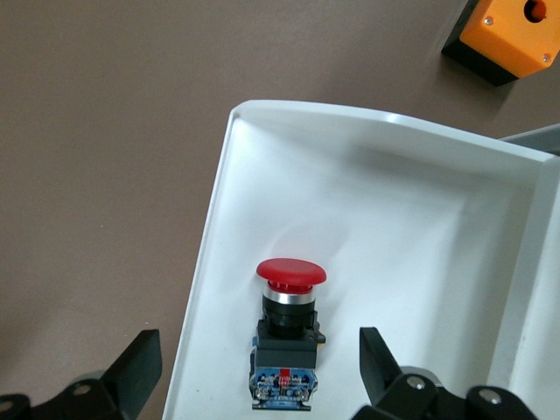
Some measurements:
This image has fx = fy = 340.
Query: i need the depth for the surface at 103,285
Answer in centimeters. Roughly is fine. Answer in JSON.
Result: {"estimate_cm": 35}
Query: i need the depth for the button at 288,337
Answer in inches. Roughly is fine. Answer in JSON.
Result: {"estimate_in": 7}
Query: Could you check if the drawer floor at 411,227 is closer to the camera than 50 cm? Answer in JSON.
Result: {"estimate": true}
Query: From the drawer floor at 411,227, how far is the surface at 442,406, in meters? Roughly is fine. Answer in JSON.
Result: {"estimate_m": 0.13}
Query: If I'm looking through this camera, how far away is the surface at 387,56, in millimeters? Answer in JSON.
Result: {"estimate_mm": 352}
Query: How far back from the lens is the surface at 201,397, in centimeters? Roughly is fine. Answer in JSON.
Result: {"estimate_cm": 21}
